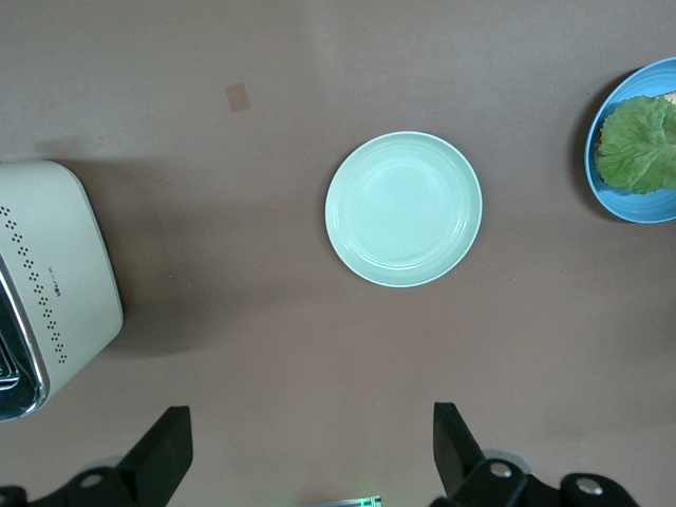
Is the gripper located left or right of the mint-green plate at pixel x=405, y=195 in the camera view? left
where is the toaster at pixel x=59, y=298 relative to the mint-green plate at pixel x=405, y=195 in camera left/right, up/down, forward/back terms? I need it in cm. left: 37.9, down: 12.2, back: 10.0
